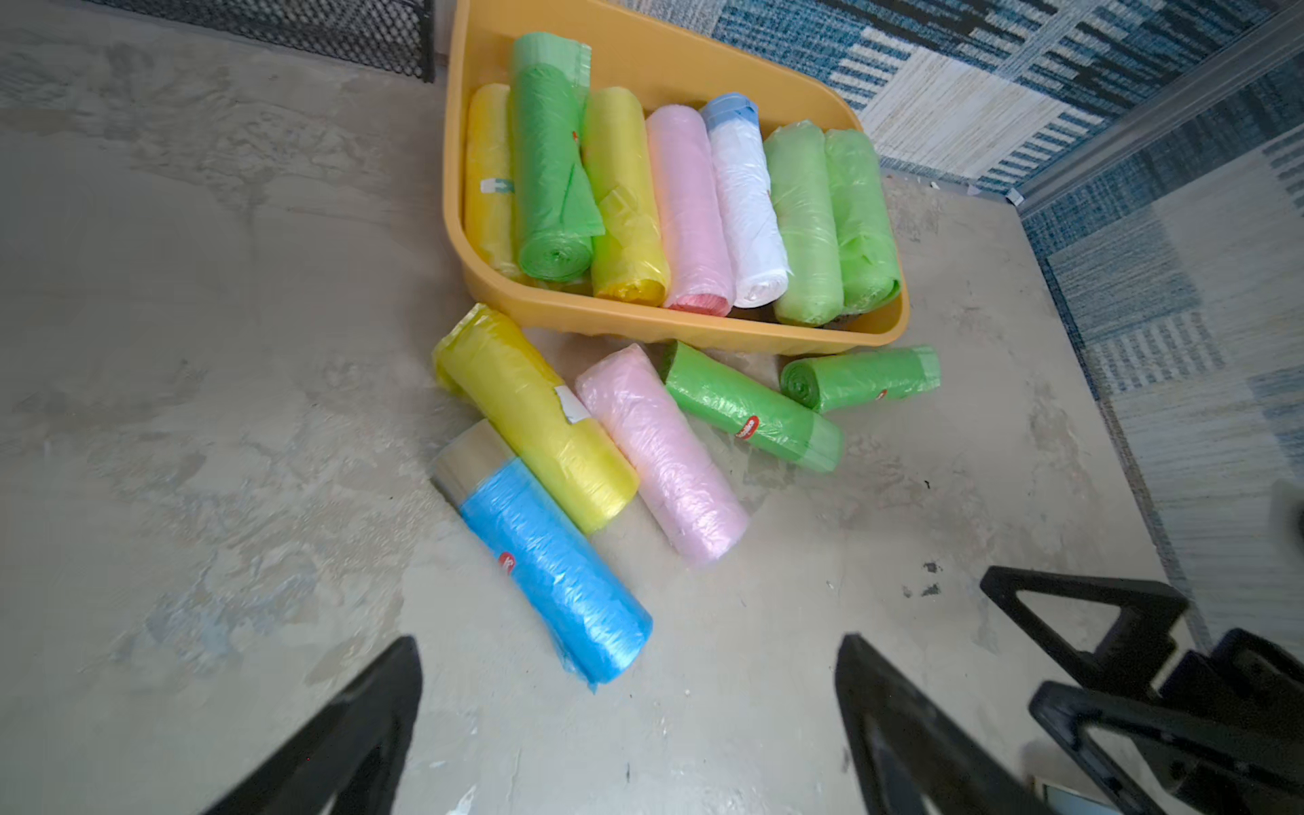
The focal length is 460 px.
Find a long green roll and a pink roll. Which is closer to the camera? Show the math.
Long green roll: pixel (747, 407), depth: about 31.4 cm
Pink roll: pixel (663, 452), depth: about 27.6 cm
Depths: 27.6 < 31.4
Closer: pink roll
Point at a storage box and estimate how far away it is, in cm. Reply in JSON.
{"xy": [678, 331], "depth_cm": 28.9}
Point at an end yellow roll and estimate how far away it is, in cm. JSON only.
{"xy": [487, 174], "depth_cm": 28.5}
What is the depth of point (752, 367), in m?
0.371
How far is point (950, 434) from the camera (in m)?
0.435
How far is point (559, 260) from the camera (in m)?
0.267
